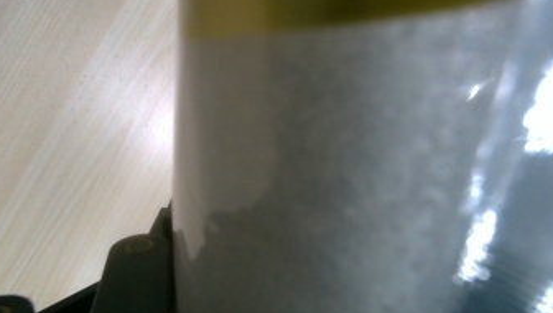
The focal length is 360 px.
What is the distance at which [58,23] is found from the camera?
0.172m

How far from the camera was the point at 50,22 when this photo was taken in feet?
0.551

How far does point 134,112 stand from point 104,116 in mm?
30

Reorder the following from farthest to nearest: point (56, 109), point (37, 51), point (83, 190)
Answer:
point (83, 190), point (56, 109), point (37, 51)

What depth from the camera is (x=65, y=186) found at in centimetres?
22.4

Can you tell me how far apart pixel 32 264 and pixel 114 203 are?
7.5 centimetres

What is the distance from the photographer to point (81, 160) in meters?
0.228

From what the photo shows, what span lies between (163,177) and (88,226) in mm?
93

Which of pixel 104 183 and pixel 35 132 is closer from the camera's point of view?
pixel 35 132

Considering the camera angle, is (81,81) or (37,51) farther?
(81,81)

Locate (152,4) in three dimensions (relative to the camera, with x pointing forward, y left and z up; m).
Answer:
(0.230, 0.082, 0.100)

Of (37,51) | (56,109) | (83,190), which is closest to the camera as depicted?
(37,51)

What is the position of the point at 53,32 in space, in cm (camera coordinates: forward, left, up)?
(17.1, 11.2, 6.3)

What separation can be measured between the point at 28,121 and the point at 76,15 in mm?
61

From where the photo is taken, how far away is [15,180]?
0.186m

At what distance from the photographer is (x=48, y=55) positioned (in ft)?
0.571

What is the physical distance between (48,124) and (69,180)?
0.158 feet

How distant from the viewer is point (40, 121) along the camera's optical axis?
0.186 meters

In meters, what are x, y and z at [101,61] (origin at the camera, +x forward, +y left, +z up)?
(0.209, 0.106, 0.057)

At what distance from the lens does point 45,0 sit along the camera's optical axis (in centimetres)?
16.1

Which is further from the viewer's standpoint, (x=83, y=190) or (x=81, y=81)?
(x=83, y=190)

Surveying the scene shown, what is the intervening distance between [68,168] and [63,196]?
0.85 inches

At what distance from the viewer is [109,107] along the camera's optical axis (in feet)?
0.762
